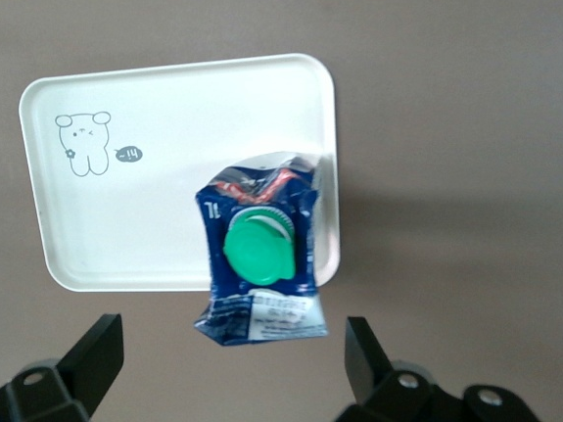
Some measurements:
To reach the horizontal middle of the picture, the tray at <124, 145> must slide right.
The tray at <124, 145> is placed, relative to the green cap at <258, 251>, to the left in this shot.
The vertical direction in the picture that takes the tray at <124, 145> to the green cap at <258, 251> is down.
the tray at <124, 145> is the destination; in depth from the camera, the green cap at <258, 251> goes farther
